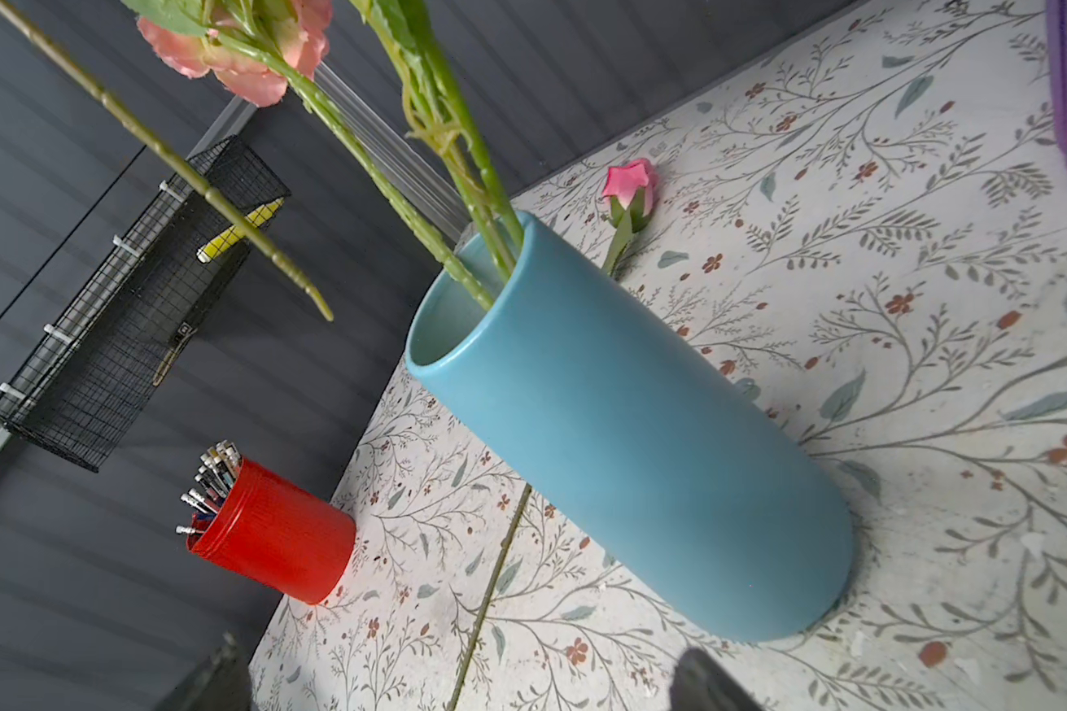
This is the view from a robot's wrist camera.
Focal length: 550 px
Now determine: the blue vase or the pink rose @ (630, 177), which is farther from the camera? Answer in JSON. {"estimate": "pink rose"}
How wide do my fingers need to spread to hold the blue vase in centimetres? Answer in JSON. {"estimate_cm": 7.8}
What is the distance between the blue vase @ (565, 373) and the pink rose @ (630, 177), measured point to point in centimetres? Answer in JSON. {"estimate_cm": 39.9}
